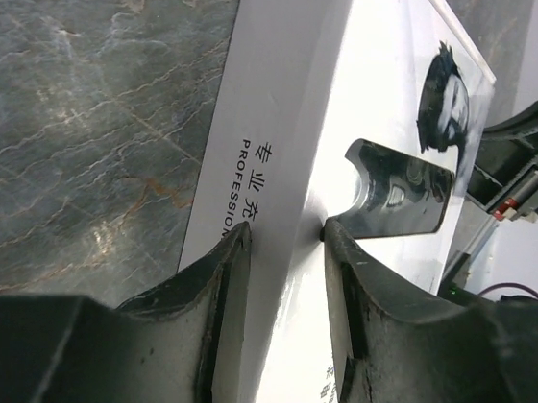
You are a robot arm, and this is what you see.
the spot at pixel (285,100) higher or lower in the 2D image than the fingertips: Higher.
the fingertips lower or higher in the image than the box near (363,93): Lower.
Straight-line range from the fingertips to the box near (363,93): 2.5 inches.
